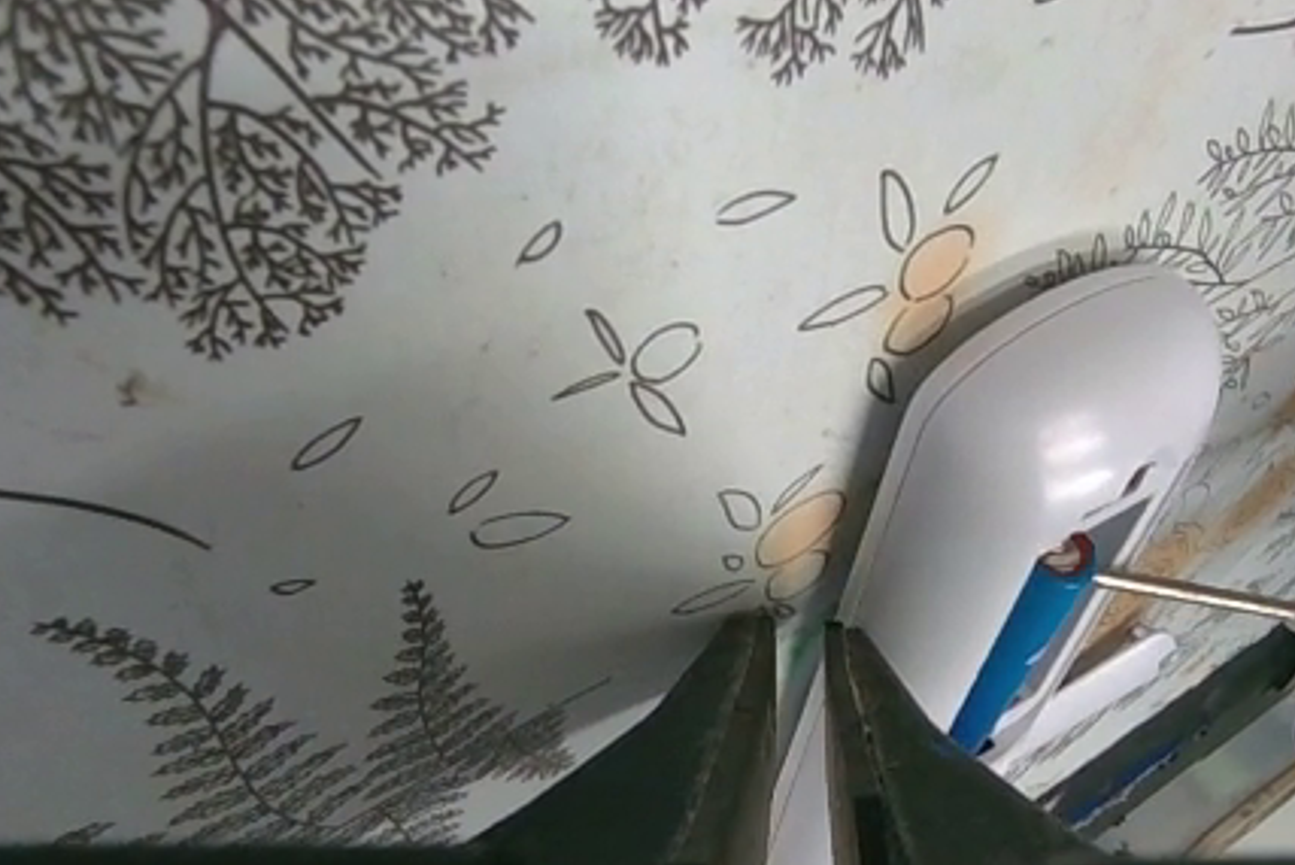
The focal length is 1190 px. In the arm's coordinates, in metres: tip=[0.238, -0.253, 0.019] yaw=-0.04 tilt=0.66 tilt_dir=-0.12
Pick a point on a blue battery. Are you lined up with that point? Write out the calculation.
Blue battery: at (1062, 575)
Where the gripper would land, going straight down: (774, 621)
Gap right in the picture ~ 0.027 m
Gap up in the picture ~ 0.012 m
Picture right, in the arm's axes = (cos(yaw), sin(yaw)) = (cos(-0.04), sin(-0.04)) = (0.999, -0.040)
Picture up, in the arm's axes = (-sin(yaw), cos(yaw)) = (0.040, 0.999)
Move = gap right * picture right + gap up * picture up = 0.027 * (0.999, -0.040) + 0.012 * (0.040, 0.999) = (0.027, 0.011) m
Target = tip + move = (0.238, -0.253) + (0.027, 0.011) = (0.265, -0.242) m
Length of the move = sqrt(0.027**2 + 0.011**2) = 0.029 m
Lined up (within 0.02 m)? 0.029 >= 0.02, so no
